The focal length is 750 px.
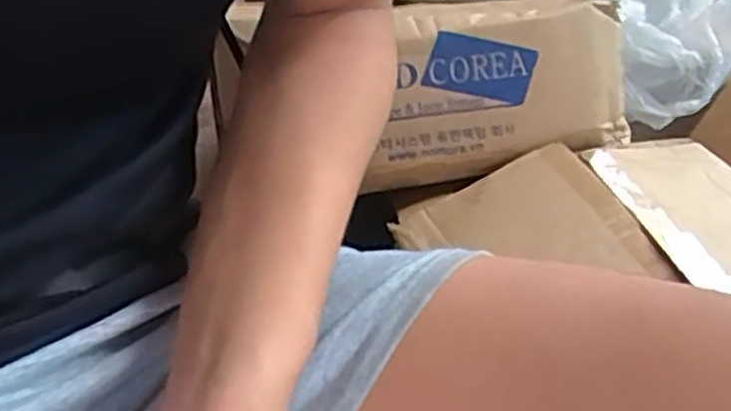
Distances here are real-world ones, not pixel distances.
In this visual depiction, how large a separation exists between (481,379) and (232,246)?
0.405ft

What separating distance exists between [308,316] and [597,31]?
35.8 centimetres

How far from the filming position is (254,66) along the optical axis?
397mm

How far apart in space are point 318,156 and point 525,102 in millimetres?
251

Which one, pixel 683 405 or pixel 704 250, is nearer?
pixel 683 405

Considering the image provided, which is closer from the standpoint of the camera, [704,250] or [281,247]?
[281,247]

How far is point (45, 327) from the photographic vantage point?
34.5cm

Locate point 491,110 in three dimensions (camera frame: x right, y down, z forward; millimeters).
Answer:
(94, -71, 550)

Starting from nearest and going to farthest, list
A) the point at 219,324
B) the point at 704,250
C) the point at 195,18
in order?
1. the point at 195,18
2. the point at 219,324
3. the point at 704,250

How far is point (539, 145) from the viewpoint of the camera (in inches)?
22.08

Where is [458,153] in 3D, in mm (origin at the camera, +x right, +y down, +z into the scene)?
(70, -39, 562)

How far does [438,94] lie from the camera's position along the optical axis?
0.544 meters

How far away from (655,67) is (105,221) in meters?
0.544

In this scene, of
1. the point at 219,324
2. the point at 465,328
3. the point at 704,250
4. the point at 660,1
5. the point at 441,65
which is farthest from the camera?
the point at 660,1

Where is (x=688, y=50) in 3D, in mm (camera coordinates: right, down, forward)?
(297, -143, 644)

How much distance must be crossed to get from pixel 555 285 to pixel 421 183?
9.28 inches

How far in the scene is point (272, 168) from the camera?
35.4 cm

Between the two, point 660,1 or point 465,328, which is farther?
point 660,1

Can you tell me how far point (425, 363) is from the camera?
35.4 cm

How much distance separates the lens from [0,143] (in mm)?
291

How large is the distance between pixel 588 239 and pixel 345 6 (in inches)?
9.29

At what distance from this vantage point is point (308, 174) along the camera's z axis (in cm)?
35.0

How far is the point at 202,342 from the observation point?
32.2cm
